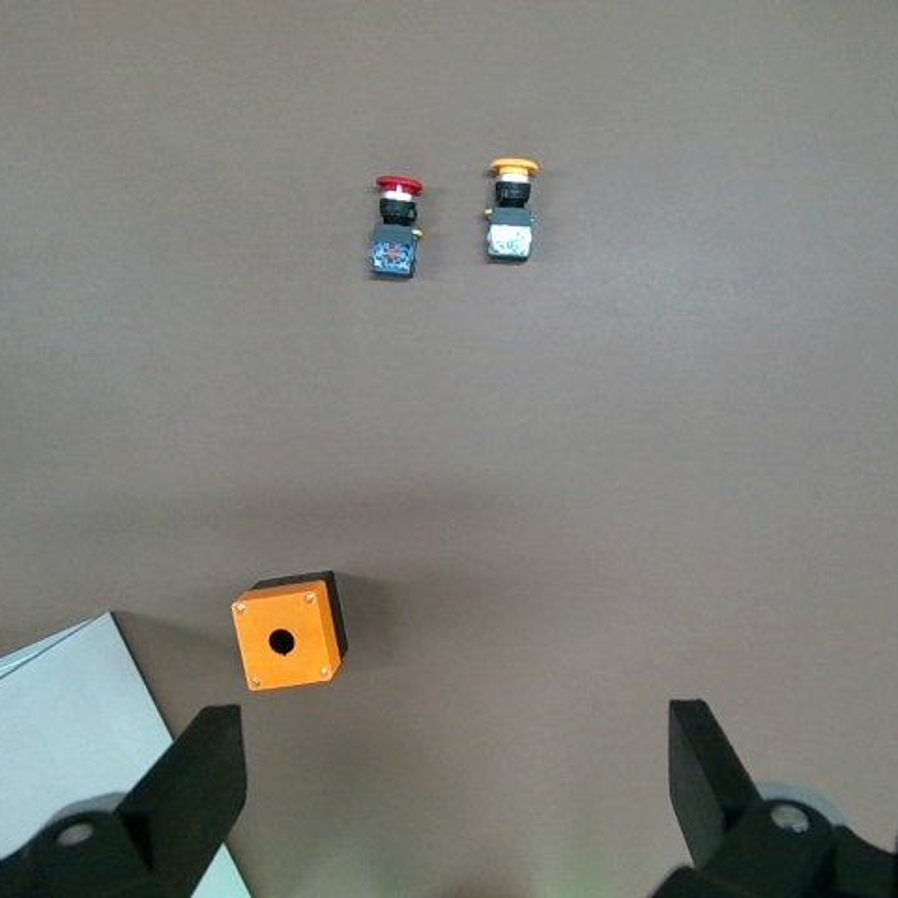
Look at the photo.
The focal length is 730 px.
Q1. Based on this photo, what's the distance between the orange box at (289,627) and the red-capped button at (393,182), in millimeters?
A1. Approx. 373 mm

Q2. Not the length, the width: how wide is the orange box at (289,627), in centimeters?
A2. Approx. 8.7 cm

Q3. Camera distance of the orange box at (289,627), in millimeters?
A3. Approx. 594 mm

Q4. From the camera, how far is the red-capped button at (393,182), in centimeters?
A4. Approx. 58.2 cm

